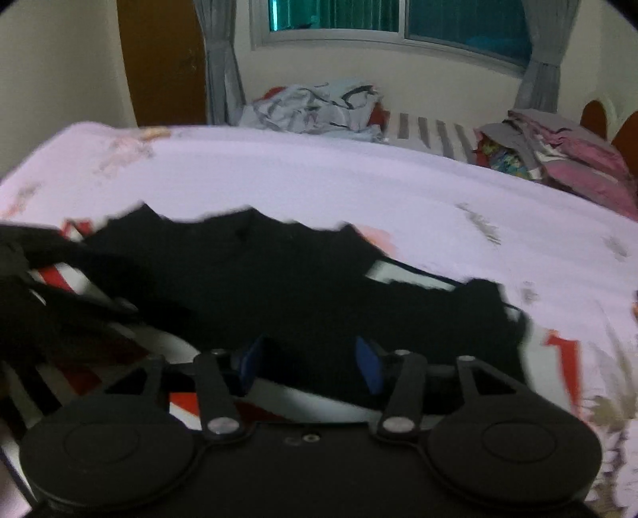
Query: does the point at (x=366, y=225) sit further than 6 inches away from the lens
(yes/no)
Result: Yes
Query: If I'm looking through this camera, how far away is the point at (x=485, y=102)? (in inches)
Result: 50.0
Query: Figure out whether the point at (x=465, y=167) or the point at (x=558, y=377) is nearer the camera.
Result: point at (x=558, y=377)
